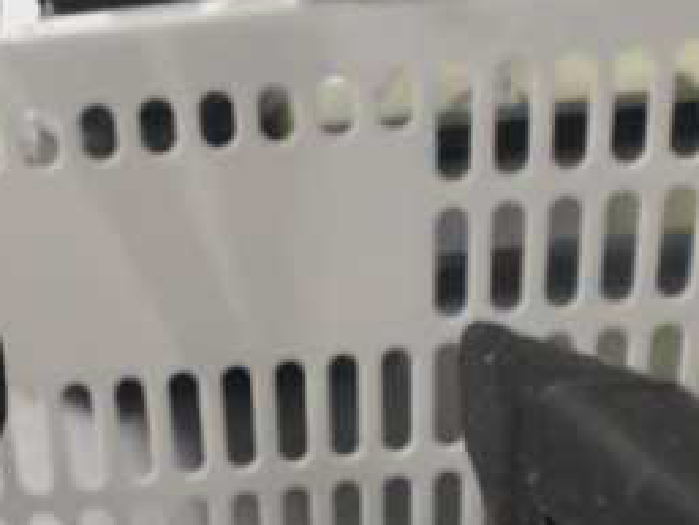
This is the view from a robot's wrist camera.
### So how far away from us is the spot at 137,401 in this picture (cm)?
35.1 centimeters

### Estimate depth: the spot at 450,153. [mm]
344 millimeters

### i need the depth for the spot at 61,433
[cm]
36.1 centimeters

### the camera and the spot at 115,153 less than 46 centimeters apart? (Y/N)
Y

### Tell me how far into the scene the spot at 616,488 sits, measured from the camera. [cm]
11.3 centimeters

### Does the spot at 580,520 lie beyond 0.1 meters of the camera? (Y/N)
Y

